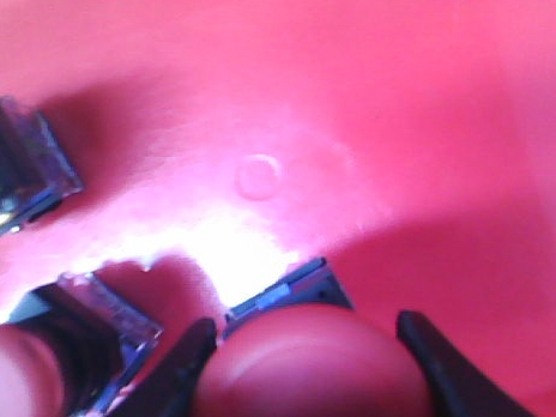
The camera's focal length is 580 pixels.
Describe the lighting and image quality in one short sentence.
The image is soft and slightly blurry, with a bright overexposed glare on the surface.
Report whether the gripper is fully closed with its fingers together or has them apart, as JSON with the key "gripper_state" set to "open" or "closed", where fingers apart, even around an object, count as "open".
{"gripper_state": "open"}
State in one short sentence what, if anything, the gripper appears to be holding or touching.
The gripper's dark fingers appear to be on either side of a rounded red object with a dark body.
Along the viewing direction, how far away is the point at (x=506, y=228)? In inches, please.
Around 7.5 inches.
